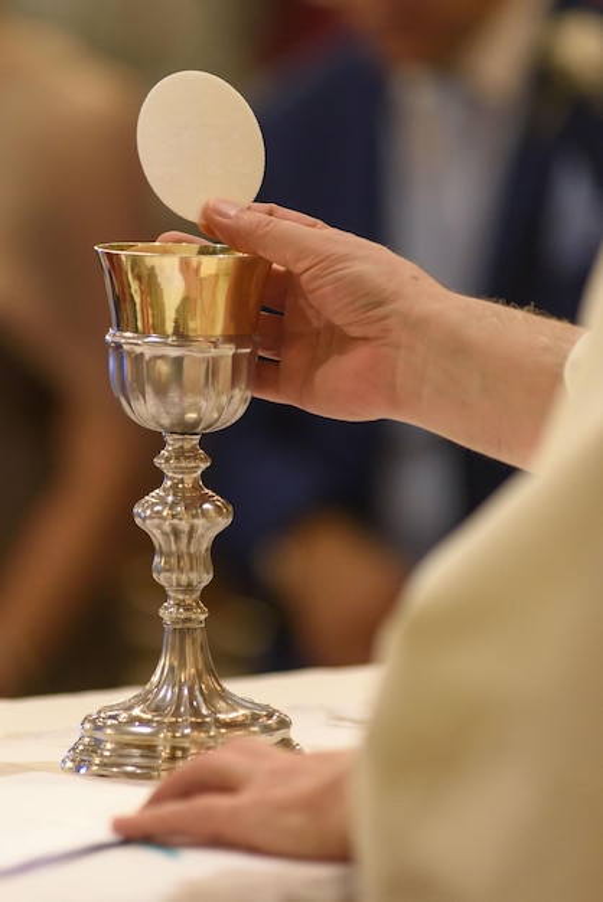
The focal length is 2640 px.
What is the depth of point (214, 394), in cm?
116.4
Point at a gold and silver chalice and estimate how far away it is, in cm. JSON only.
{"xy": [179, 519], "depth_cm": 117.6}
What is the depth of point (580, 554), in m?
0.927
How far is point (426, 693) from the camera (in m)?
0.925
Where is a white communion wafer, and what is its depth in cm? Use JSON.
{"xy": [199, 143], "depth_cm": 119.5}
